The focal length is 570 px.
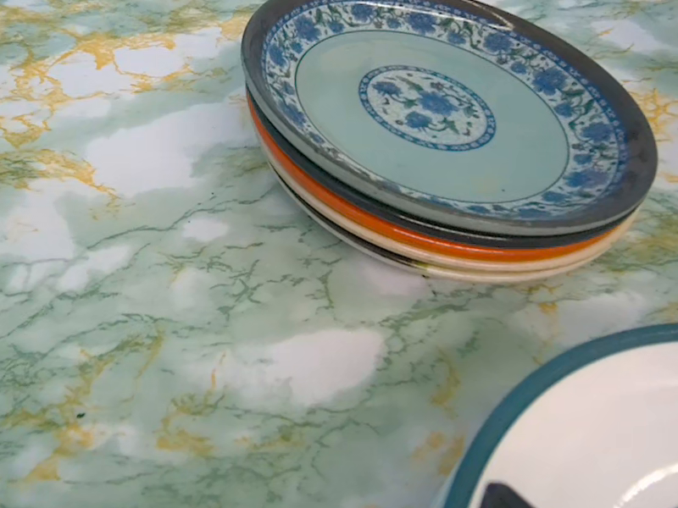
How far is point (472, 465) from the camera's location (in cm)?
14.8

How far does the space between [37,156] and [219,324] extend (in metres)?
0.11

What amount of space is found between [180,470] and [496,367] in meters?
0.11

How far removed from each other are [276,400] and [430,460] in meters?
0.05

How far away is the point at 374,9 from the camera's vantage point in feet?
0.90

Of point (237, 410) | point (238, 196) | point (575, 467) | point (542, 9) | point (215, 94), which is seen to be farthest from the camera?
point (542, 9)

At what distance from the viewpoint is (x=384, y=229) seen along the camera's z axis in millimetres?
194

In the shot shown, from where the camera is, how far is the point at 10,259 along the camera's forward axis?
0.642 ft

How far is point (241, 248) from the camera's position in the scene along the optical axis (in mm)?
221

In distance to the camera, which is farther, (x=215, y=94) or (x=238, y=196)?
(x=215, y=94)

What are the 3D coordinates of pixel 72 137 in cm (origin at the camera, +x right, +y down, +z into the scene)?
(-12.1, -5.0, 23.7)

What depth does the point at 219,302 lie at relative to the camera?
205 millimetres

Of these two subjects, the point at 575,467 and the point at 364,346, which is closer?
the point at 575,467

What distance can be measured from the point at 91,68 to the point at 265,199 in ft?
0.40

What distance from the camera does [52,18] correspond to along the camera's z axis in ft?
0.94

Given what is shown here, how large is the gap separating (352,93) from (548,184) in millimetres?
76

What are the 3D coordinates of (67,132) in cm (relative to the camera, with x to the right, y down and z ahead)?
(-12.4, -5.3, 23.9)

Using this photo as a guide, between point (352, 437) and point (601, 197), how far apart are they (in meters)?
0.11

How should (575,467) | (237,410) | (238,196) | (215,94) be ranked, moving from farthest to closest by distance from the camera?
(215,94) → (238,196) → (237,410) → (575,467)

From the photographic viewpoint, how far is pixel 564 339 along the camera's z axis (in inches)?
8.90

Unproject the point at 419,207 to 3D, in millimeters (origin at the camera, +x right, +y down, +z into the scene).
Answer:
(22, -14, 186)

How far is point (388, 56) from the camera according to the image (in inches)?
10.36
